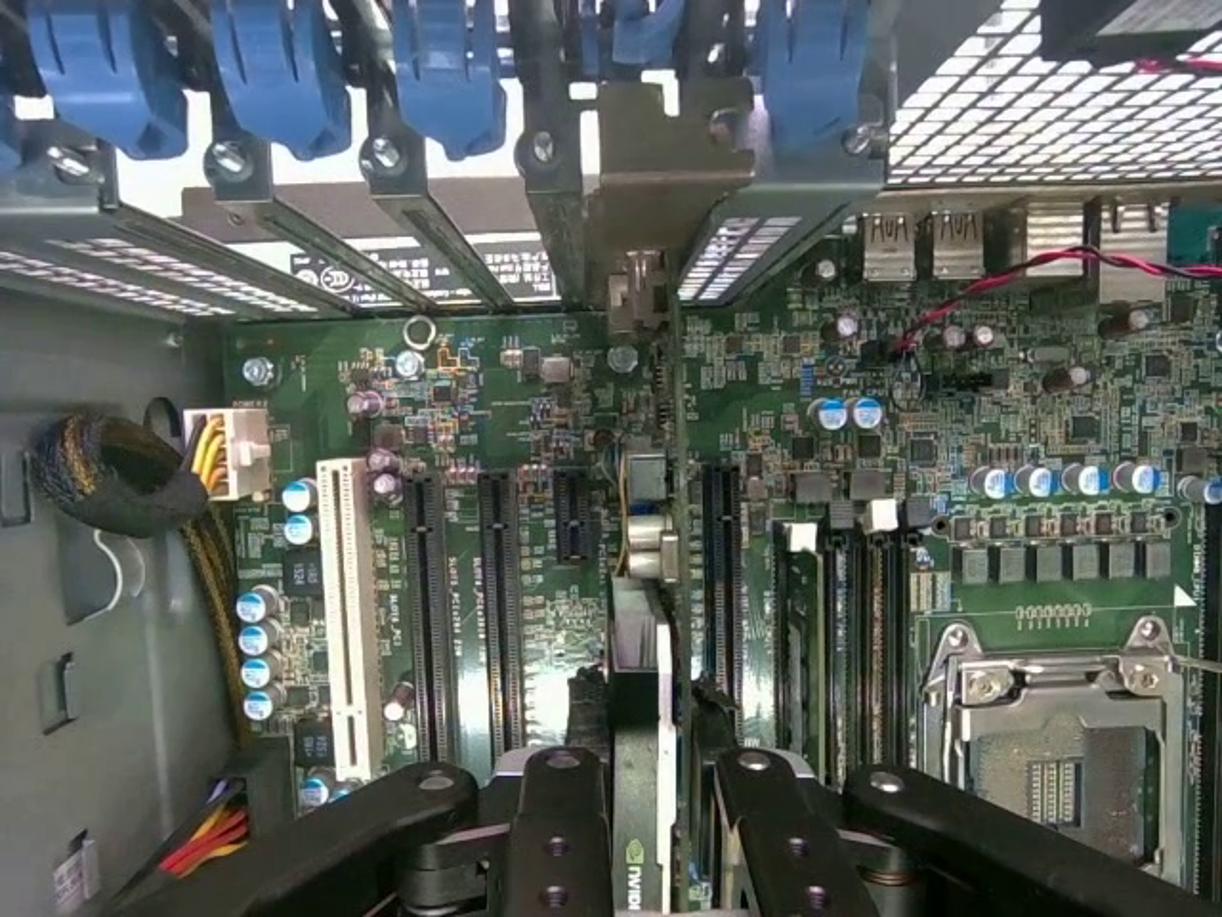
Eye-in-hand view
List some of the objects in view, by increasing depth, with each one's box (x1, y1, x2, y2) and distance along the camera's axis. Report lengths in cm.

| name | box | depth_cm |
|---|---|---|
| blue plastic latch | [212, 0, 351, 160] | 8.2 |
| blue plastic latch | [27, 0, 187, 159] | 8.3 |
| blue plastic latch | [752, 0, 869, 151] | 8.4 |
| blue plastic latch | [393, 0, 506, 160] | 8.5 |
| white PCI slot | [315, 458, 386, 781] | 19.8 |
| cylindrical capacitor | [1043, 365, 1092, 394] | 20.0 |
| cylindrical capacitor | [281, 478, 317, 514] | 20.2 |
| cylindrical capacitor | [346, 392, 384, 420] | 20.2 |
| cylindrical capacitor | [241, 650, 283, 690] | 20.3 |
| cylindrical capacitor | [237, 619, 283, 657] | 20.3 |
| cylindrical capacitor | [235, 585, 283, 625] | 20.3 |
| cylindrical capacitor | [242, 684, 286, 722] | 20.4 |
| cylindrical capacitor | [1016, 464, 1054, 499] | 20.5 |
| cylindrical capacitor | [1111, 462, 1161, 495] | 20.6 |
| cylindrical capacitor | [1062, 462, 1104, 497] | 20.6 |
| cylindrical capacitor | [968, 466, 1008, 501] | 20.6 |
| cylindrical capacitor | [808, 397, 848, 432] | 20.7 |
| black PCIe slot | [477, 472, 525, 760] | 20.8 |
| black PCIe slot | [403, 476, 458, 760] | 20.9 |

